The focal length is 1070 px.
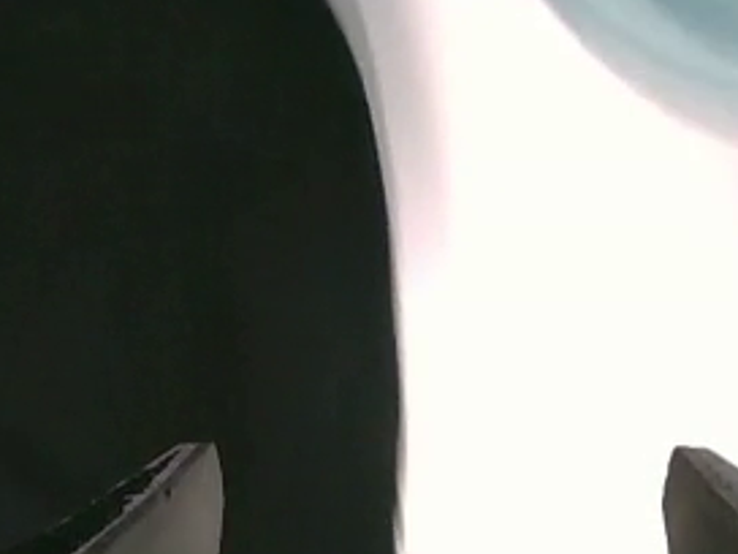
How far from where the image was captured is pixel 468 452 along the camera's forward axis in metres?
0.315

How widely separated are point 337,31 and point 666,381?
13.7 cm

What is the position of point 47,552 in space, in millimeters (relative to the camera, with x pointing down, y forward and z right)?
(27, 104, -31)

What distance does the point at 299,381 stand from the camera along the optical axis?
308mm

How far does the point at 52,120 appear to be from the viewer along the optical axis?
305 millimetres

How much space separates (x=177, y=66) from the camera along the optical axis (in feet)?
0.978

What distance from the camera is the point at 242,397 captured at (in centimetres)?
31.2

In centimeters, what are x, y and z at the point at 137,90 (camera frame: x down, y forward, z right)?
(-4.9, 30.0, -6.1)

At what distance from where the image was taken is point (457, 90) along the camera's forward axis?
0.986 feet

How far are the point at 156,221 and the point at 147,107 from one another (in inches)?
1.22

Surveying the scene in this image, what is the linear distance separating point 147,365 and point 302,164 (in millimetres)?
74

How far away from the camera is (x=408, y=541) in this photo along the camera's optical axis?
1.048ft

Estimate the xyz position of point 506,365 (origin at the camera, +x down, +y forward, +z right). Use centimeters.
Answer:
(2.7, 31.0, 4.2)

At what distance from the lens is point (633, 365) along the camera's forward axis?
12.08 inches

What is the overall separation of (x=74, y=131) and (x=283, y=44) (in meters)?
0.063

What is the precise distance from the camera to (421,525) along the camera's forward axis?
0.319 m

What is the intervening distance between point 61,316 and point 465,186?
12.2 cm

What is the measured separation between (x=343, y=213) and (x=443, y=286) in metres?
0.036
